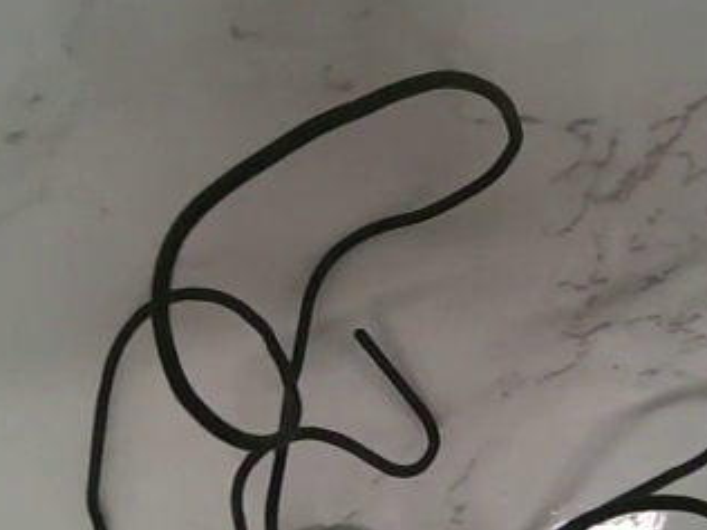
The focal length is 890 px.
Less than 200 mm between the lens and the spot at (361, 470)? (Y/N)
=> Y
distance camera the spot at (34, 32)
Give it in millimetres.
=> 122
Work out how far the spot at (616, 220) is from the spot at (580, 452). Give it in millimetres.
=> 36
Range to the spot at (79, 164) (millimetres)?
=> 125
